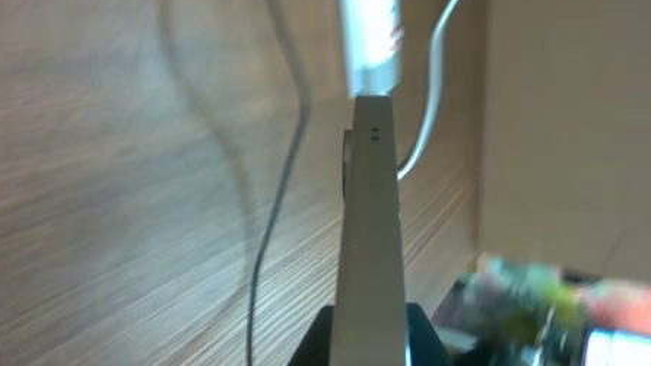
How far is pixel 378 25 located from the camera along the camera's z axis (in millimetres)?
407

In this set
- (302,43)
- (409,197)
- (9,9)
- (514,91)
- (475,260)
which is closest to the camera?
(9,9)

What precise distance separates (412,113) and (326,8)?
0.204m

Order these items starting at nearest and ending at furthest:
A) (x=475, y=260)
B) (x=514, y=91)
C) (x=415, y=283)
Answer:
1. (x=415, y=283)
2. (x=514, y=91)
3. (x=475, y=260)

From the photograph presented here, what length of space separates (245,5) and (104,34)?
0.333 feet

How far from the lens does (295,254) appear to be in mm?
405

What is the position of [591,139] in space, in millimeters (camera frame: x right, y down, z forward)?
(422, -69, 709)

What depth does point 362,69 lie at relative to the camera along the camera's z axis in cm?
42.0

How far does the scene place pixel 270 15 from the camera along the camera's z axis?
0.332 m

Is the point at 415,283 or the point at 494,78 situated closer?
the point at 415,283

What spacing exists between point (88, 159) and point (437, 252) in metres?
0.549

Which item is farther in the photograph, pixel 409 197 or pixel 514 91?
pixel 514 91

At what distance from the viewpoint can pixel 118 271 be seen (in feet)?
0.894

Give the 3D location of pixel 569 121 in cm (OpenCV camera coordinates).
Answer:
(39.1, -9.8, 71.9)

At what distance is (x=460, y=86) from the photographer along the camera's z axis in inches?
26.45

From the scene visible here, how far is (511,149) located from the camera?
791 millimetres

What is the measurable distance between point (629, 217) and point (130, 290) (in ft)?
2.436

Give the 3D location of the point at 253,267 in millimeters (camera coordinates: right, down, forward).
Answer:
(-53, 63, 363)

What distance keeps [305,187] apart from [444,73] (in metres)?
0.311

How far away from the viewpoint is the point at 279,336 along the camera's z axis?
407 millimetres

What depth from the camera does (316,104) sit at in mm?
393

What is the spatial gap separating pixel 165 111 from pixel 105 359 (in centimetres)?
14.1

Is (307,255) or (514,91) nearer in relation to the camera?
(307,255)
